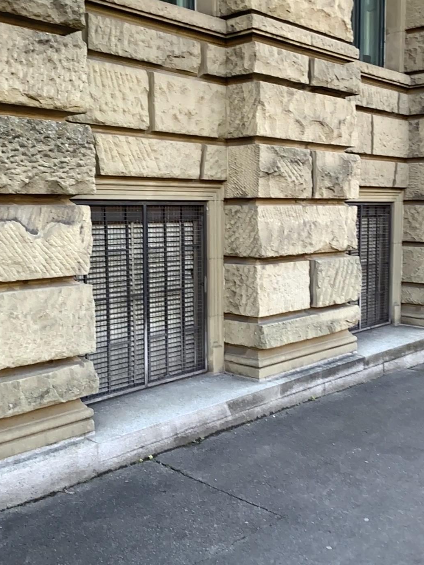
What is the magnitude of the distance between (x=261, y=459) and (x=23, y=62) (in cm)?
294

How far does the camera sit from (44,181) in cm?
383

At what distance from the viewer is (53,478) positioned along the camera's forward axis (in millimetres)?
3923

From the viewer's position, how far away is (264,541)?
3.38 metres

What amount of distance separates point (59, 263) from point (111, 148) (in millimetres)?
1064

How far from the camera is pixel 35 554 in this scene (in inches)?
128

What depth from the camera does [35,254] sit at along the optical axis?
3.88 m

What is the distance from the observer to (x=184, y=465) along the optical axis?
4315 millimetres

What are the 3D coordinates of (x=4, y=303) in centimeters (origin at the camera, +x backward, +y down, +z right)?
(-378, 12, -119)

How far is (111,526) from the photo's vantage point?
3520 mm

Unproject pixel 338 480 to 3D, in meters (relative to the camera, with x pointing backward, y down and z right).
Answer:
(-4.12, 1.25, 0.80)

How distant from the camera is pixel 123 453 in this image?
425 centimetres

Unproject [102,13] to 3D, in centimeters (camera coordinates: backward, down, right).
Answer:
(-452, -189, -77)

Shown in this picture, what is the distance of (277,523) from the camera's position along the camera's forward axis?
357cm
